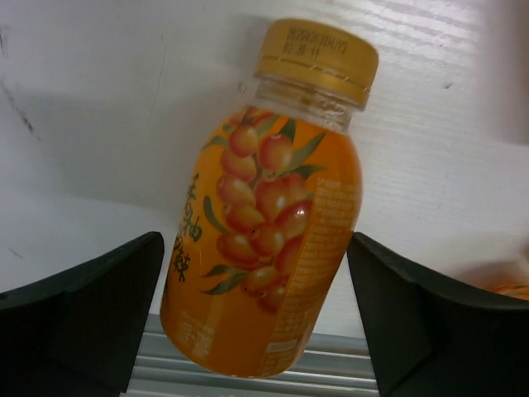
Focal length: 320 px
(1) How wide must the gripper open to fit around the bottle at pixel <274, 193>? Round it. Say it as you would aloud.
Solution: six centimetres
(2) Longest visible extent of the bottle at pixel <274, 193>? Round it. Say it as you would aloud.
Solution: eleven centimetres
